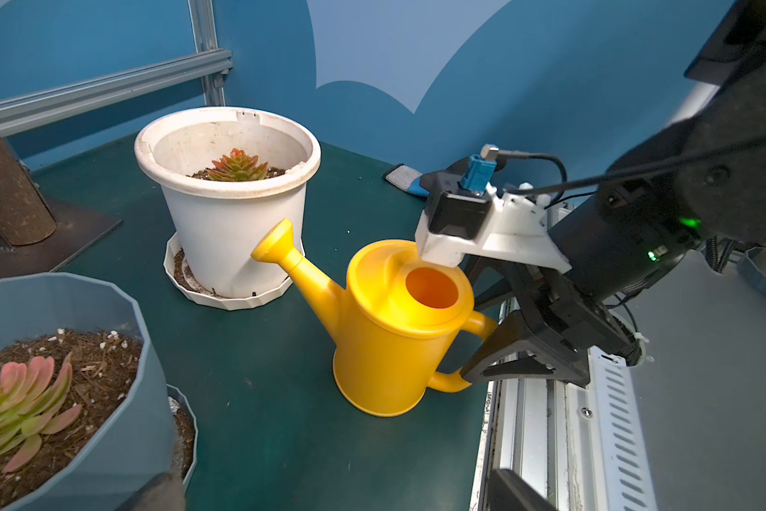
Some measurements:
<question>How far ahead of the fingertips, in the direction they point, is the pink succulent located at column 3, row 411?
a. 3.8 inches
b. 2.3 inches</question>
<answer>b</answer>
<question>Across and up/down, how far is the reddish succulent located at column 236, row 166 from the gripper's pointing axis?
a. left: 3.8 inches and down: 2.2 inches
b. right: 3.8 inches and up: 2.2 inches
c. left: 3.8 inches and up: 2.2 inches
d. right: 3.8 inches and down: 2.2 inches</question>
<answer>c</answer>
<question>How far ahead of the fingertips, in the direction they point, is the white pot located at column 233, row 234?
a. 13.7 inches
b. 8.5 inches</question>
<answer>b</answer>
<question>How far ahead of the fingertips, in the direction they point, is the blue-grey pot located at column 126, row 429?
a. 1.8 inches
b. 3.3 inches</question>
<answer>a</answer>
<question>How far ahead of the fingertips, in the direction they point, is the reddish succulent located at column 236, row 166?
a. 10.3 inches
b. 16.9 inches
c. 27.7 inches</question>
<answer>a</answer>
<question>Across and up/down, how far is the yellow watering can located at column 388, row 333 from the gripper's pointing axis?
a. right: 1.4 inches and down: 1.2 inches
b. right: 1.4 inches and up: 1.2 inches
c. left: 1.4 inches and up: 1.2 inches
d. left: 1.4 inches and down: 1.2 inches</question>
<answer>a</answer>
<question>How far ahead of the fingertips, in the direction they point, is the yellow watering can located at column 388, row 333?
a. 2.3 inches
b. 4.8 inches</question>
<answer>b</answer>
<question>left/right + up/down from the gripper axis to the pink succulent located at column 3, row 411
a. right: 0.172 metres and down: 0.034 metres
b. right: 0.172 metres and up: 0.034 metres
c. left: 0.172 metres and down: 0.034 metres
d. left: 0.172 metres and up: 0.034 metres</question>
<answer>c</answer>
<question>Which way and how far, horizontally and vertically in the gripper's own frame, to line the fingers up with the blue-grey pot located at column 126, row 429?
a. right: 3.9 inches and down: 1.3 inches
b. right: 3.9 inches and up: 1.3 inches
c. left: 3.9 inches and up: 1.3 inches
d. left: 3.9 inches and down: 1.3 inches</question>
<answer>d</answer>
